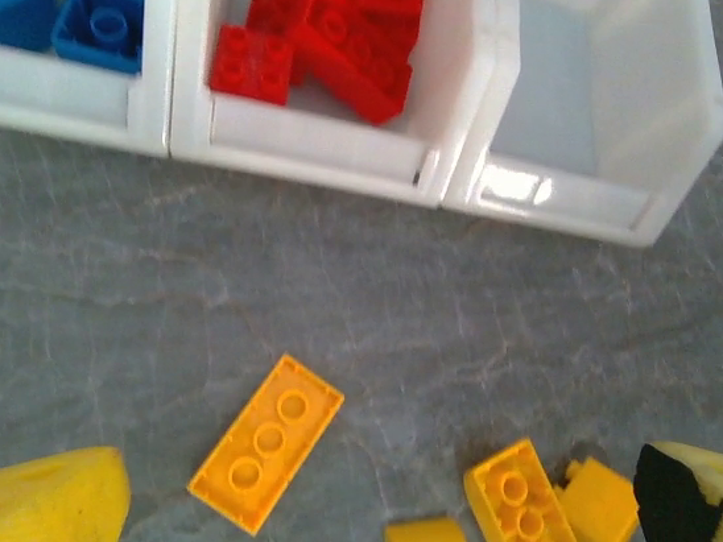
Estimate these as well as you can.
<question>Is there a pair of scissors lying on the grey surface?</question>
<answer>No, there are no scissors on the grey surface.</answer>
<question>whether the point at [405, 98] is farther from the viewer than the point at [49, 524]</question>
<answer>yes</answer>
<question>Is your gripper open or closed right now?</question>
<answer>My gripper is open, with its fingers far apart.</answer>
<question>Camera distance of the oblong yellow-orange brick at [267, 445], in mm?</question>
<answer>209</answer>
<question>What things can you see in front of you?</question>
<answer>I can see white bins, some holding blue and red toy bricks, several loose yellow-orange bricks on a grey surface, and my yellow gripper fingers.</answer>
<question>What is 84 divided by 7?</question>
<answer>84 divided by 7 is 12.</answer>
